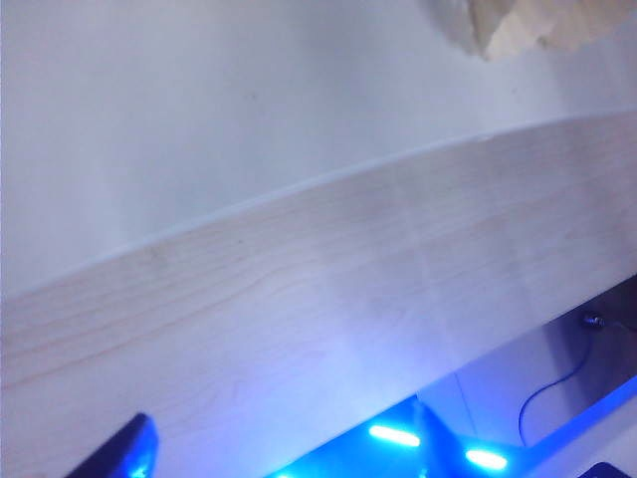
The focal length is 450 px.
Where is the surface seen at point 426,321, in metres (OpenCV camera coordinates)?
(0.073, 0.059, 0.331)

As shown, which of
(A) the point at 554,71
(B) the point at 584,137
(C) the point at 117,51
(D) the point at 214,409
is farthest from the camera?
(B) the point at 584,137

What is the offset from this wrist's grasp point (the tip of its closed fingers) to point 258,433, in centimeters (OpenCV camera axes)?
(-3.2, 8.0, 18.1)

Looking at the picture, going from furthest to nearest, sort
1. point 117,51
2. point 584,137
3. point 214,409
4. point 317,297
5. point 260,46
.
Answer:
1. point 584,137
2. point 317,297
3. point 214,409
4. point 260,46
5. point 117,51

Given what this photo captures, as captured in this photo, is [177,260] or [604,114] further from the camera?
[604,114]

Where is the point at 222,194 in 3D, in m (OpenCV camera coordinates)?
(-0.053, -0.023, 0.228)

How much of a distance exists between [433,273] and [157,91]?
223mm

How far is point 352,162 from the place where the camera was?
25.9 centimetres

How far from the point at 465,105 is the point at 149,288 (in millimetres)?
228

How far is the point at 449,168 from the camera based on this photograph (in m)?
0.358

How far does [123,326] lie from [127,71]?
136mm

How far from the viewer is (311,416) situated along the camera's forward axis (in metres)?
0.289

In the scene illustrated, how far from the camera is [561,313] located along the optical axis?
1.252ft

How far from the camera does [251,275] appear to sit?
28.7cm

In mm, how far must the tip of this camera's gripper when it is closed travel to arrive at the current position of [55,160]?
171

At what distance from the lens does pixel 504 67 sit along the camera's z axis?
31.4cm

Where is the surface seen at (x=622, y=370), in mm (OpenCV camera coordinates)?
(902, 399, 1383)

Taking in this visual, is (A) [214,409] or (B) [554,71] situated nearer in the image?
(A) [214,409]

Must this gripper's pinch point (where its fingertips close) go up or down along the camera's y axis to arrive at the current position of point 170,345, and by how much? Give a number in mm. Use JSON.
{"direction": "down", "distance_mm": 23}

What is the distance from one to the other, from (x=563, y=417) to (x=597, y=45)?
1.212 meters

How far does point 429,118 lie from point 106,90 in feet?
0.598

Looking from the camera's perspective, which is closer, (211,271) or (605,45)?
(211,271)

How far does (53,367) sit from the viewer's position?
0.239 metres

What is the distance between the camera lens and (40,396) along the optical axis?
0.235 metres

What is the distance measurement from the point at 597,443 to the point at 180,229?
36.6 centimetres

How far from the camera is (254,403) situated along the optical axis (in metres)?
0.277

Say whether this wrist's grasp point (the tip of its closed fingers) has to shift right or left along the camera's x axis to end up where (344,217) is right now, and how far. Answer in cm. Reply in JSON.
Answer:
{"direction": "right", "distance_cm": 2.2}
